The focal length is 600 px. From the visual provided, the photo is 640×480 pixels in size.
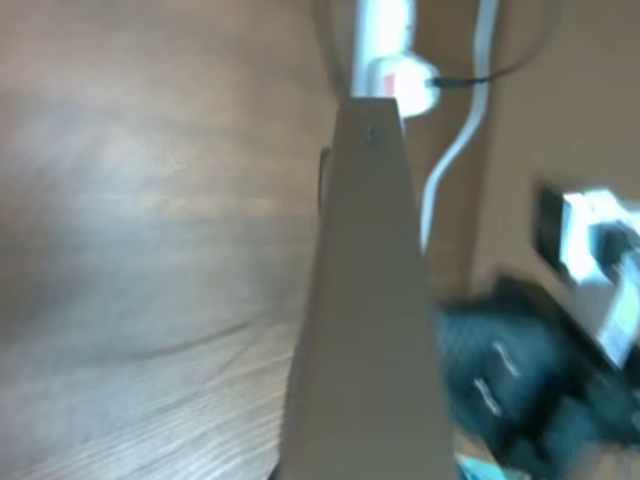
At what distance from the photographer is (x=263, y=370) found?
471mm

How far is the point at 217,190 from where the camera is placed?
1.290 feet

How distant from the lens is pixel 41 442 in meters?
0.312

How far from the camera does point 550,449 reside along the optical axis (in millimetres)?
263

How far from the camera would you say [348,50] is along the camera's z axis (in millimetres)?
500

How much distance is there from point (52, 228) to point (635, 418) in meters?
0.296

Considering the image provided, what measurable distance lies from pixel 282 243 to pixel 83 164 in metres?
0.184

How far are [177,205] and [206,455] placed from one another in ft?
0.601

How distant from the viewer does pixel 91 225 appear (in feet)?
1.039

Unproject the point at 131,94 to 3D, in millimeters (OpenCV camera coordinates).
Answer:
(-99, -77, 325)

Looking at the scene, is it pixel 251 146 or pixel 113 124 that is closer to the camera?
pixel 113 124

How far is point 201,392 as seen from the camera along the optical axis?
41.1cm

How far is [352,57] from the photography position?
50.8cm

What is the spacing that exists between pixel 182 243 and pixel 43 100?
0.395ft

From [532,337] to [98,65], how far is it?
24.8cm

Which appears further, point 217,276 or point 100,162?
point 217,276

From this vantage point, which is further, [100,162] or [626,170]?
[626,170]

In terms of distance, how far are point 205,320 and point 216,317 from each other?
1.0 cm

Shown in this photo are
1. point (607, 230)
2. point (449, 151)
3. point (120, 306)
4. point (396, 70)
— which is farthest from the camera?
point (449, 151)

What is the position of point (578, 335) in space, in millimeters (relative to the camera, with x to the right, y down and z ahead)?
(122, 45, 272)

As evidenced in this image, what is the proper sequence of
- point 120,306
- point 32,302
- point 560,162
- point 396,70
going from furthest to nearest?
point 560,162 > point 396,70 > point 120,306 > point 32,302

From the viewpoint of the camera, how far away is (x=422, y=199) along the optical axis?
2.250 ft

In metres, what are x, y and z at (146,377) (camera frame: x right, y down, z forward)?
(-0.103, 0.082, 0.366)
